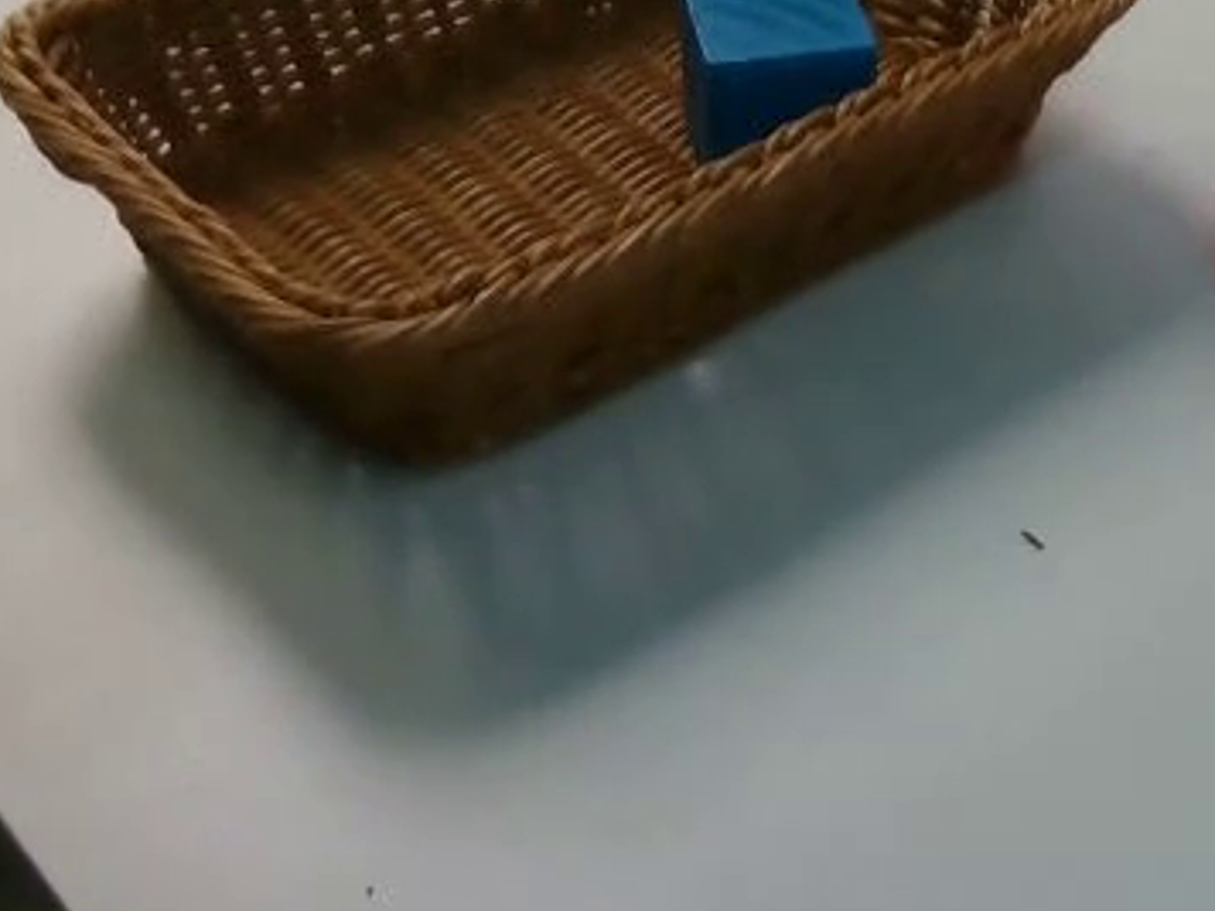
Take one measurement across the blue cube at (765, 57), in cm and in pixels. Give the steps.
Physical size ~ 5.4 cm
Edges: (685, 66), (875, 45)
Apparent size = sqrt((875 - 685)**2 + (66 - 45)**2) = 191 px
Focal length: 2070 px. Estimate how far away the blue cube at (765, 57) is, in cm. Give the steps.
Depth = focal length * physical size / apparent size = 2070 * 5.4 / 191 = 58.5 cm
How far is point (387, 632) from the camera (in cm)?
51.6
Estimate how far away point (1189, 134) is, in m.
0.67
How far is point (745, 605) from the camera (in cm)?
52.7
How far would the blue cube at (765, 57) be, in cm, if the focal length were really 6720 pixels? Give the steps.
Depth = focal length * physical size / apparent size = 6720 * 5.4 / 191 = 190.0 cm
